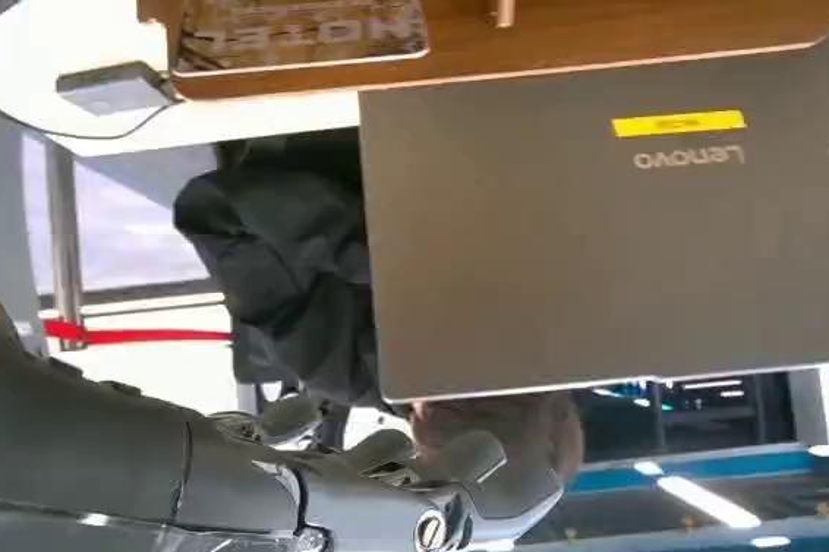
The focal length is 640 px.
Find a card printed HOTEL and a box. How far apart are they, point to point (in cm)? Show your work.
Card printed HOTEL: at (299, 18), depth: about 14.3 cm
Box: at (651, 3), depth: about 18.5 cm
Difference across the image: about 9.9 cm
Depth difference = 18.5 - 14.3 = 4.2 cm
Distance = sqrt(difference across the image^2 + depth difference^2) = sqrt(9.9^2 + 4.2^2) = 10.8 cm
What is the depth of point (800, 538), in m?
3.744
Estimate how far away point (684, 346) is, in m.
0.302
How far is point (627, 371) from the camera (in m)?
0.297
